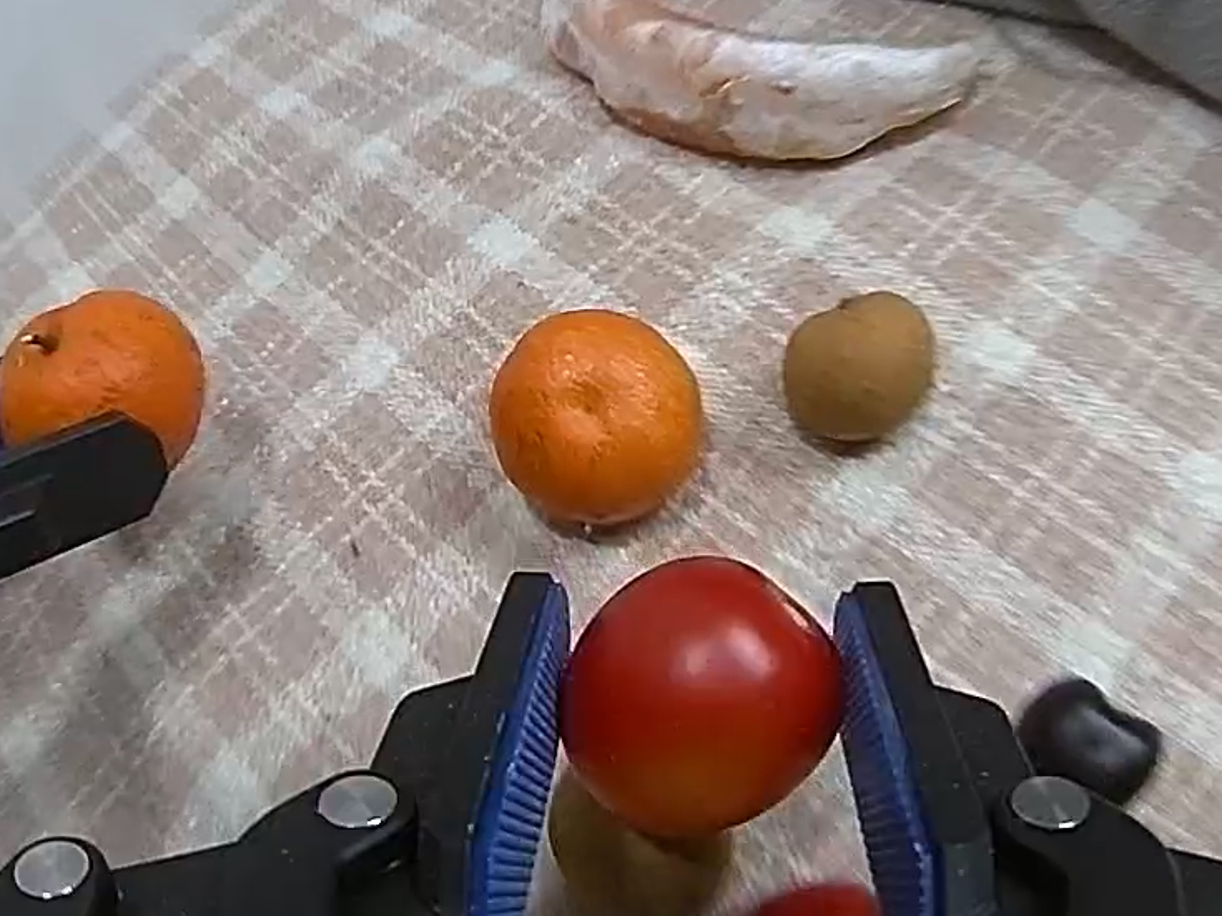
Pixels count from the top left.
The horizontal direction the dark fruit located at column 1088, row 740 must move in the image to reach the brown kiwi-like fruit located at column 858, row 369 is left.
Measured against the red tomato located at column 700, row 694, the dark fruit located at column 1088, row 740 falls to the right in the image.
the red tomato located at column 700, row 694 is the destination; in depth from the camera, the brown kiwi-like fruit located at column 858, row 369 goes closer
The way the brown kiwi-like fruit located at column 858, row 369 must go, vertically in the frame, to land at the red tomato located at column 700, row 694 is down.
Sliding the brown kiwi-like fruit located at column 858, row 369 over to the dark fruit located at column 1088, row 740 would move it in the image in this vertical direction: down.
